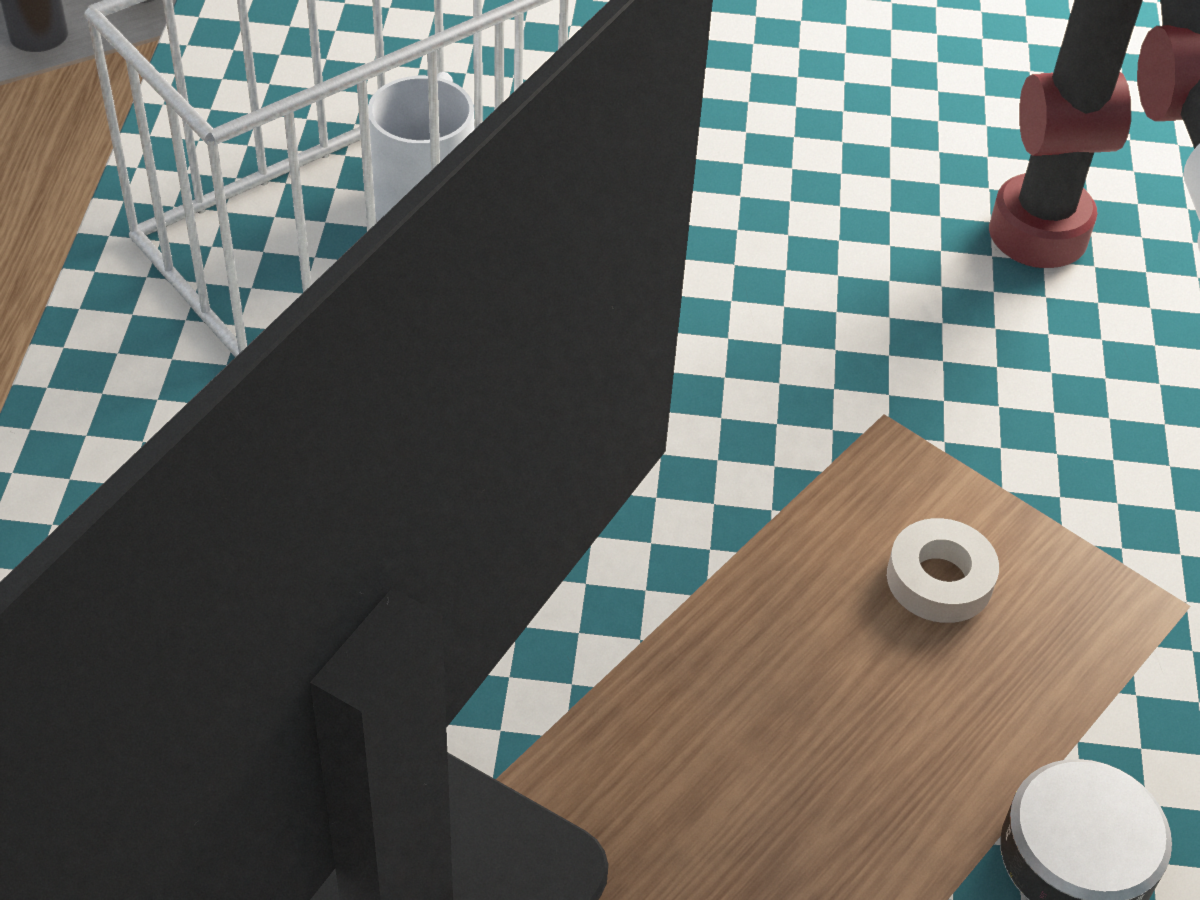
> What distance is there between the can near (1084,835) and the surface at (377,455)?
19.0 inches
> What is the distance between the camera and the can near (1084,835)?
38.7 inches
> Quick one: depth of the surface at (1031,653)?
43.3 inches
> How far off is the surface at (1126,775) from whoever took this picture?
39.7 inches
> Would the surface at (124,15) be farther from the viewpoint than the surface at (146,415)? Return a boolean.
True
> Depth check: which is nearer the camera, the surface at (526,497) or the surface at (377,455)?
The surface at (377,455)
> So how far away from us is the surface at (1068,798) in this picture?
39.3 inches
